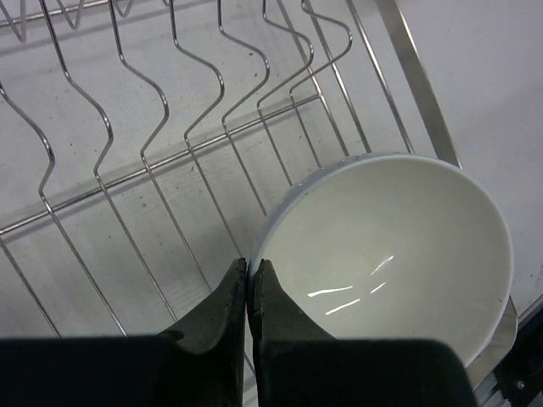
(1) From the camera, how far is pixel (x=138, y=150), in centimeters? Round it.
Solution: 24 centimeters
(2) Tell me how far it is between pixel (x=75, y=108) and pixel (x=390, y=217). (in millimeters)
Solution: 217 millimeters
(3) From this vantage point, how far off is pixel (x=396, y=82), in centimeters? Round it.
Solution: 33 centimeters
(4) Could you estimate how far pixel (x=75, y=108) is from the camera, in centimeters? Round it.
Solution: 22 centimeters
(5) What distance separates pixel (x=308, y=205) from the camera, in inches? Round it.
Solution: 6 inches
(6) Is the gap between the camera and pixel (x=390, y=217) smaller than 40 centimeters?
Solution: yes
